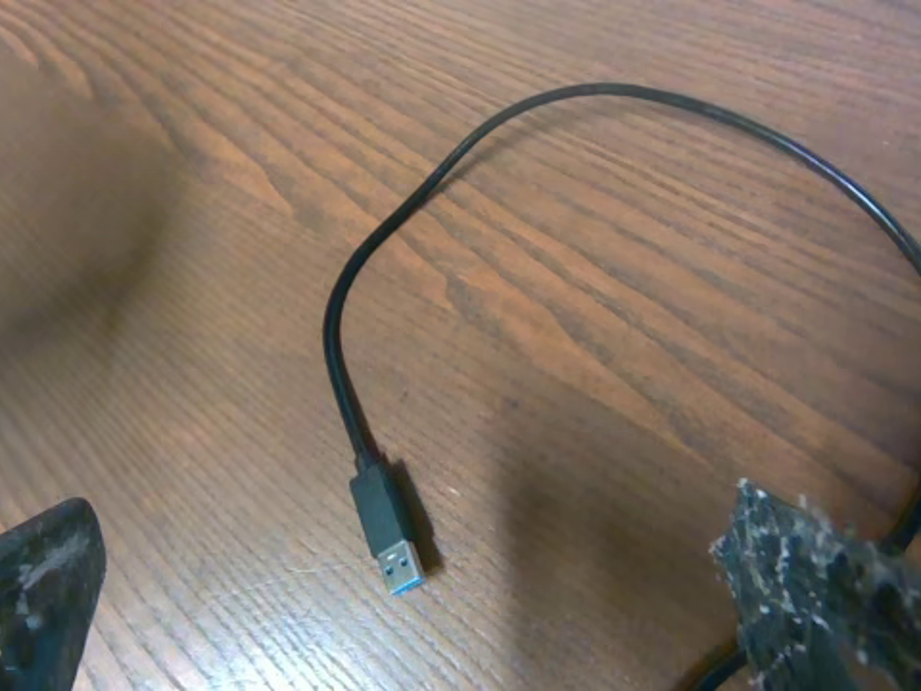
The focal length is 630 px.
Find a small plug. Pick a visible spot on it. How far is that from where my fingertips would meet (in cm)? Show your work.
Where the fingertips would meet: pixel (399, 571), depth ≈ 9.5 cm
Small plug: pixel (382, 511), depth ≈ 19.4 cm
Ahead = object depth - fingertip depth = 19.4 - 9.5 = 9.9 cm
Right of the fingertips ≈ -0.6 cm
Down from the fingertips ≈ 1.8 cm
Distance = √(ahead² + right² + down²) = √(9.9² + (-0.6)² + 1.8²) = 10.1 cm
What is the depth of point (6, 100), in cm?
35.5
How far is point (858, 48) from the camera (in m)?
0.240
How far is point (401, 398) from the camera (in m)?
0.220
